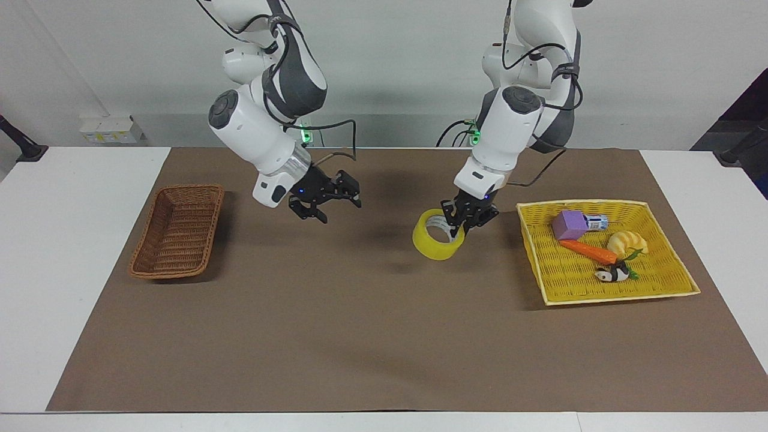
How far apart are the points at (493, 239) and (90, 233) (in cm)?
112.7
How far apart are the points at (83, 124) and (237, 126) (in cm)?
187.5
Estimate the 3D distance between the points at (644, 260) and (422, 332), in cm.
64.2
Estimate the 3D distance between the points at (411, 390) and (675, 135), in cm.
217.8
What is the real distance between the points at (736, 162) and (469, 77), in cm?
104.7
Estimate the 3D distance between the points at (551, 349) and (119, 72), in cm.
205.1
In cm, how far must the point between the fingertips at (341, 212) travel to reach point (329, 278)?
21.5
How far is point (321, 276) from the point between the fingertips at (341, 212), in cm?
22.1
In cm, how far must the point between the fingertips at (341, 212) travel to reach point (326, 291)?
23.0
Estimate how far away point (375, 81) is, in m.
1.765
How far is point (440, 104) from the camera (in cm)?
187.3
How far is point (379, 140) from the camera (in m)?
2.056
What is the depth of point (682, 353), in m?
0.862
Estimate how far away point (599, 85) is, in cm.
180.9
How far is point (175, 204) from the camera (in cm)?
107.1
